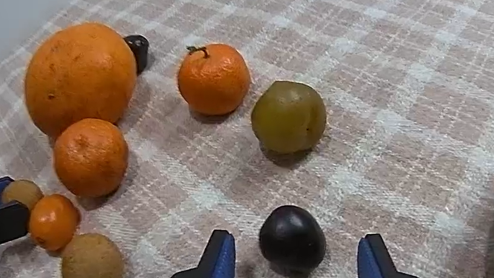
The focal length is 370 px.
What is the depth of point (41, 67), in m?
0.166
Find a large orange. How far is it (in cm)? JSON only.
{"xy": [82, 73], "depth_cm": 16.7}
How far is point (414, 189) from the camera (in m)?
0.151
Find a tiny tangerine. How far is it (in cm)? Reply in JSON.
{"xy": [213, 73], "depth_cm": 17.3}
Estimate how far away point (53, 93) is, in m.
0.164
